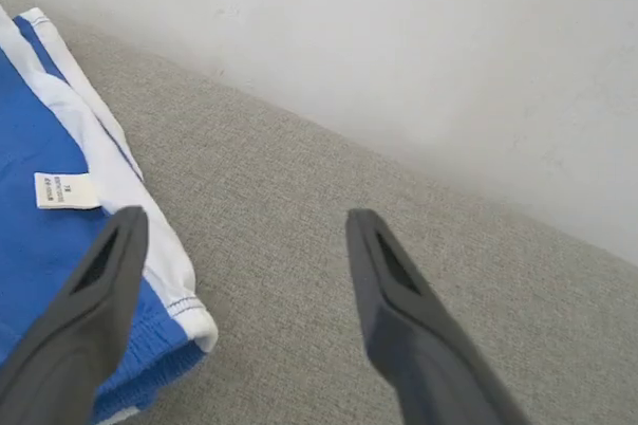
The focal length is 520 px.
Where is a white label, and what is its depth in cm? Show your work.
Location: (66, 190)
Endpoints: (36, 190), (95, 190)
Size in pixels = 95 - 36 = 59 px
Real size ~ 2.6 cm
Distance from the camera = focal length * real size / size in pixels = 520 * 2.6 / 59 = 22.9 cm
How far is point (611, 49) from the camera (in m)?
0.374
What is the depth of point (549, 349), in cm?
28.1
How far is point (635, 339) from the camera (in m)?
0.310
